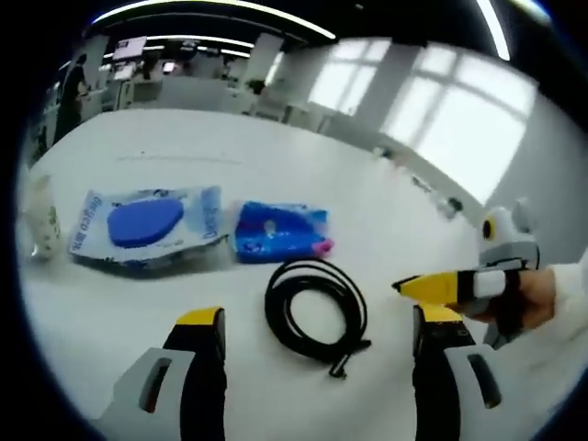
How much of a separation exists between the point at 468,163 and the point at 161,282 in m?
2.487

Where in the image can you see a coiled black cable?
(315, 308)

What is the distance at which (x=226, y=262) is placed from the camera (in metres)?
0.196

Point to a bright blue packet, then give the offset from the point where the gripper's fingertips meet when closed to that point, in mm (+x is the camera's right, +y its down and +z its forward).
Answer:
[276, 231], offset (-47, -43, 128)

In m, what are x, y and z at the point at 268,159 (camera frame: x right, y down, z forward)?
(-0.115, -0.170, 0.466)

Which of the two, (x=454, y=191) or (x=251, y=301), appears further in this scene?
(x=454, y=191)

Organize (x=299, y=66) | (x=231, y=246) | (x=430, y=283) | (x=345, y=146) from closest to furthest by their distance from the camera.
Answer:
(x=430, y=283) < (x=231, y=246) < (x=345, y=146) < (x=299, y=66)

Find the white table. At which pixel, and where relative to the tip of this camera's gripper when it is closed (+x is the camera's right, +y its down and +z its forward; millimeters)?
[276, 156], offset (-100, -239, 374)

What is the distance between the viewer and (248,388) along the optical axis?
0.352ft

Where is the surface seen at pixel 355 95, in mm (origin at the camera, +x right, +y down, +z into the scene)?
(690, -2201, 2687)

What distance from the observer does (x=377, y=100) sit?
7.850 feet

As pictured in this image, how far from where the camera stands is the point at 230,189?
302 millimetres

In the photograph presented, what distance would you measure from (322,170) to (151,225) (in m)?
0.469

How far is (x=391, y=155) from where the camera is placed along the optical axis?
2.233m

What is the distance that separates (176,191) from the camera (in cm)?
21.3

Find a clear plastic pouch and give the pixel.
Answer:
[148, 225]

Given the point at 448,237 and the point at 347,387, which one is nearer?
the point at 347,387

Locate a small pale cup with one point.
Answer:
[40,220]

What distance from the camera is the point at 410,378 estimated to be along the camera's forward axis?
0.152 meters

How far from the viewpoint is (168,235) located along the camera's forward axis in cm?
16.4

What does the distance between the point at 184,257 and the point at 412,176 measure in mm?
1534

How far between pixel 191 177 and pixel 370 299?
0.342 m
